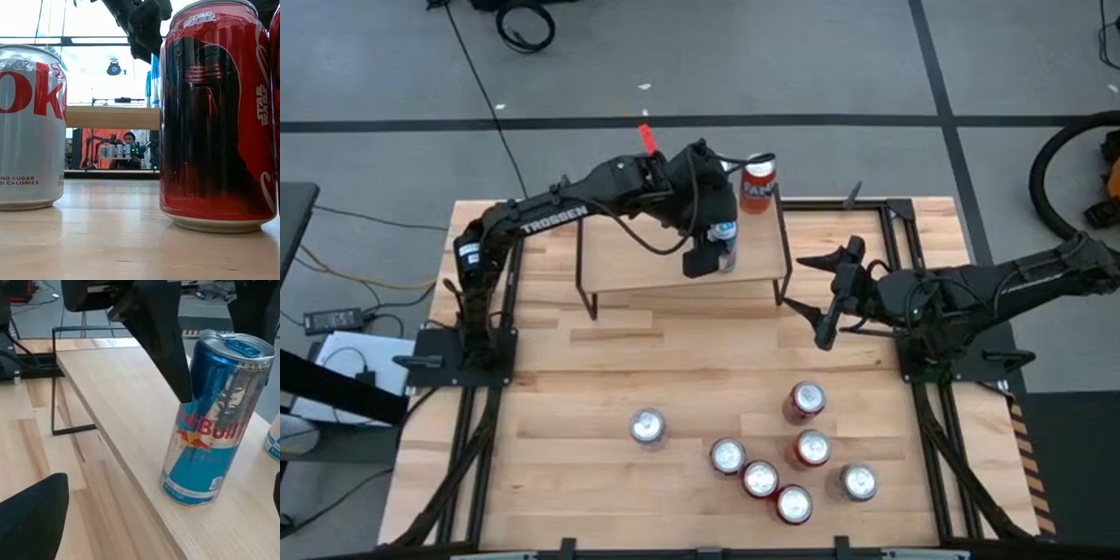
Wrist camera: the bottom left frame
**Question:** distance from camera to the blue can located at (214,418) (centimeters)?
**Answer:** About 23.1 cm

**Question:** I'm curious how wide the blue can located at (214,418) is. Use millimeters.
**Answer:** About 49 mm

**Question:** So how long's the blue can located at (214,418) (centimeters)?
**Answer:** About 13.8 cm

